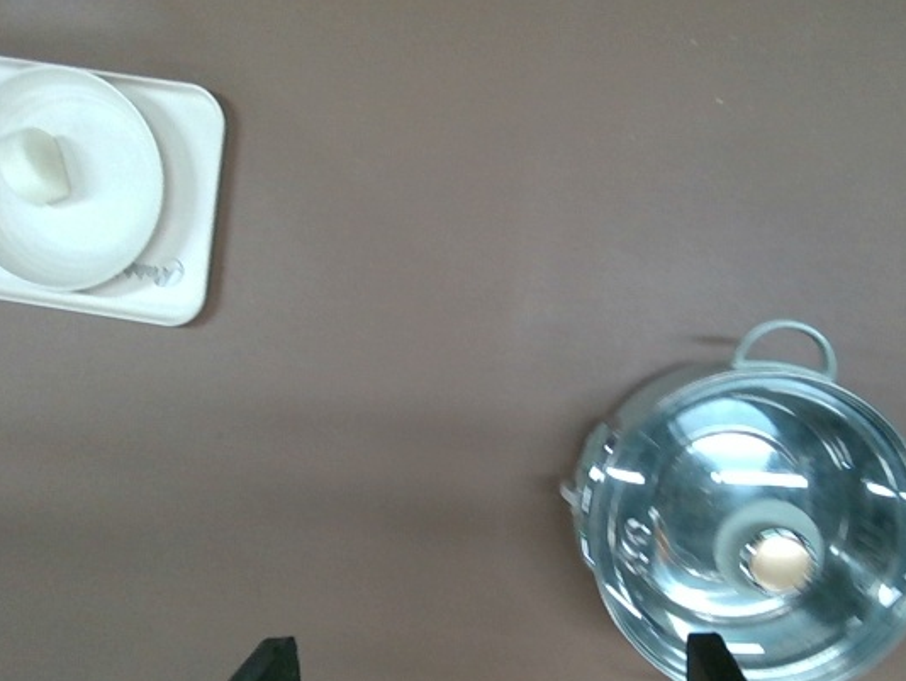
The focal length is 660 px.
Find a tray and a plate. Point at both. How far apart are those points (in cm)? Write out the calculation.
Tray: pixel (162, 289), depth ≈ 61.2 cm
Plate: pixel (70, 243), depth ≈ 61.4 cm
Offset across the image ≈ 9.9 cm
Depth offset = 61.4 − 61.2 = 0.2 cm
Total distance = √(offset across the image² + depth offset²) = √(9.9² + 0.2²) = 9.9 cm
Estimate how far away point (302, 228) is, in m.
0.604
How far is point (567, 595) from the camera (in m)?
0.615
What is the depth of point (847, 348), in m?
0.578
